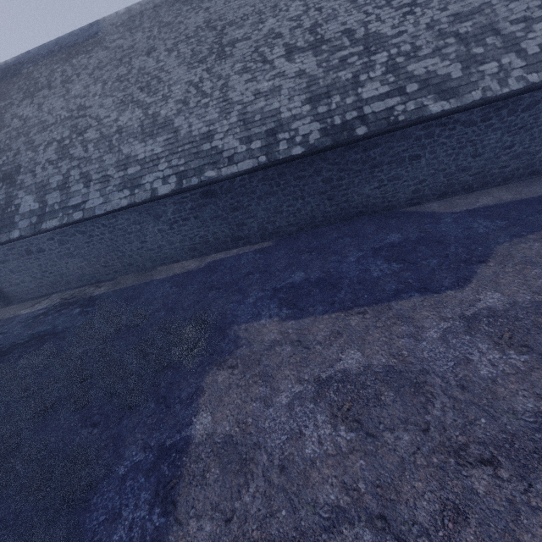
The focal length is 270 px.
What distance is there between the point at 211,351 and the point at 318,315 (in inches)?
114

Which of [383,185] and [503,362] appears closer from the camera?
[503,362]

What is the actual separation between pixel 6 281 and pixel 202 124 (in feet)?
37.9

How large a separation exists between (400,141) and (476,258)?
14.0 feet

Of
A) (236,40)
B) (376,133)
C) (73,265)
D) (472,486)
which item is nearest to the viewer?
(472,486)

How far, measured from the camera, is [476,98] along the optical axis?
774 centimetres

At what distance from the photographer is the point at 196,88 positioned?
10039 mm

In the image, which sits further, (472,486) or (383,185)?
(383,185)

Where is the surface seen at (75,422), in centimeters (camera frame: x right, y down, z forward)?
(-457, 354, 635)

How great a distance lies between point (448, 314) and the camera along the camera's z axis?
19.2ft

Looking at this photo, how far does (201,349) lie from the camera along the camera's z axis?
6.84m

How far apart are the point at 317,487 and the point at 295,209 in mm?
8075

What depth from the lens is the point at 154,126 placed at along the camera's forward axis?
10.2 metres

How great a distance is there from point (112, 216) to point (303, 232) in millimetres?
7356

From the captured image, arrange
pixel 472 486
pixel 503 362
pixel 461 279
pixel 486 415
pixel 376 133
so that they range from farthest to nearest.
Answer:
pixel 376 133 > pixel 461 279 > pixel 503 362 > pixel 486 415 > pixel 472 486

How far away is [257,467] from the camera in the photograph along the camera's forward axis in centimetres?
454

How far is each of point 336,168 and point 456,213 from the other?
408cm

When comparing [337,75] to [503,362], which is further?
[337,75]

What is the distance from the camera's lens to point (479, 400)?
4.40 m

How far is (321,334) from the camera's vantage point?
638 cm

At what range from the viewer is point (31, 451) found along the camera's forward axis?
18.8 ft

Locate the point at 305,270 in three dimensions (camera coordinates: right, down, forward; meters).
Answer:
(1.08, -0.01, 8.54)

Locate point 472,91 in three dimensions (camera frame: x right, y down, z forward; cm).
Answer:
(582, -516, 781)
